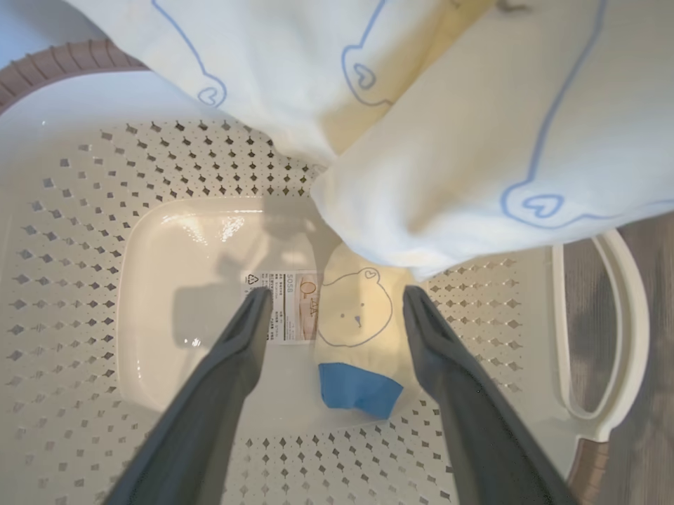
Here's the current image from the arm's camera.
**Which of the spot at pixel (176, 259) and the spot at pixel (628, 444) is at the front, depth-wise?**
The spot at pixel (176, 259)

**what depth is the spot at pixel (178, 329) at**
About 262 mm

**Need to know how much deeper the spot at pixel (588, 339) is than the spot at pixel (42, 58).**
About 226 mm

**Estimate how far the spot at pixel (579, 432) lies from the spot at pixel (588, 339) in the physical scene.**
About 289 mm

